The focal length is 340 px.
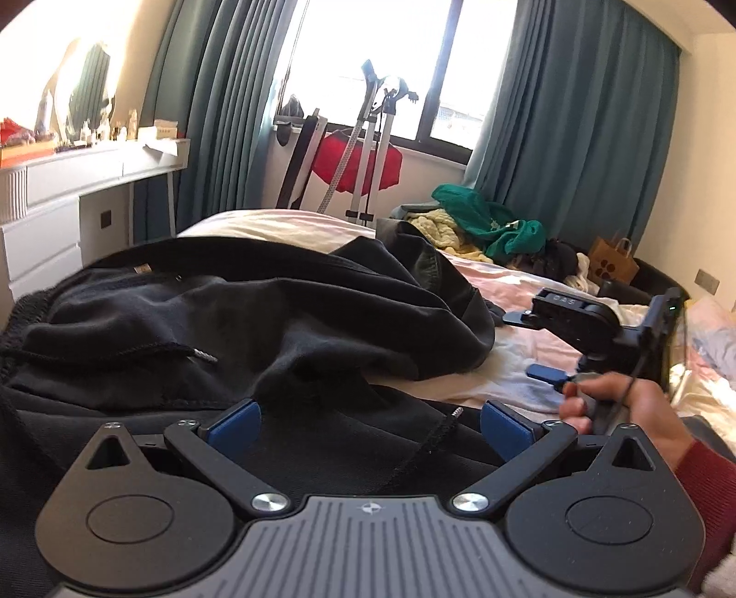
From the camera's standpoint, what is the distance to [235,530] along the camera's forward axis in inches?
1.98

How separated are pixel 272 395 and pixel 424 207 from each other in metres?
1.536

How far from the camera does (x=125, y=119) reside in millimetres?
1156

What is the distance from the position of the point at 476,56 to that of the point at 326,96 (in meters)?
0.920

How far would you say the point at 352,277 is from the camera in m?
0.361

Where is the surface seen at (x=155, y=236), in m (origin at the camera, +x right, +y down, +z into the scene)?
(-1.286, -0.498, 1.665)

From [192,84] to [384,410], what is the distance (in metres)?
2.035

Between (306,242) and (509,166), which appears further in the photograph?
(509,166)

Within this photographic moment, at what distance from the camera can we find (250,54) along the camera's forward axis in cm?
129.6

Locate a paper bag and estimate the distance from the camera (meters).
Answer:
(614,263), 1.568 meters

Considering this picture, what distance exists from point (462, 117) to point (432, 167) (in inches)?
15.45

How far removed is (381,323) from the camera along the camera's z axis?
323 mm

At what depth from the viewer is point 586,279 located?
4.596 ft

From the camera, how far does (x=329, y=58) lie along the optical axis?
5.061 feet

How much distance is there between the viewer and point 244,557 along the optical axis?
4.3cm

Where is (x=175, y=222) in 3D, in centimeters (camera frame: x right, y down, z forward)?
(-111.5, -55.1, 162.4)

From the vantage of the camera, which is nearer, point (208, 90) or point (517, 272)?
point (517, 272)

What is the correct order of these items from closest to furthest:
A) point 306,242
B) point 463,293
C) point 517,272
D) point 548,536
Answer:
point 548,536 → point 463,293 → point 306,242 → point 517,272

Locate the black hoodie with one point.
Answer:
(239, 318)
